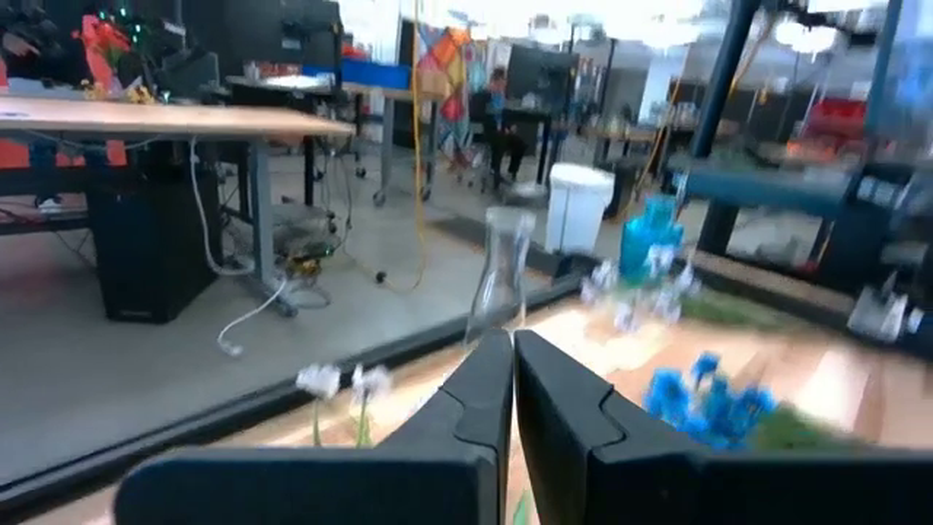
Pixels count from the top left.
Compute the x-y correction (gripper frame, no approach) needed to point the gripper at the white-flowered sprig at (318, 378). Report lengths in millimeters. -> 122 mm left; 139 mm down
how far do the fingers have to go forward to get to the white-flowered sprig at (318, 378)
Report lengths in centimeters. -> Approx. 20.0 cm
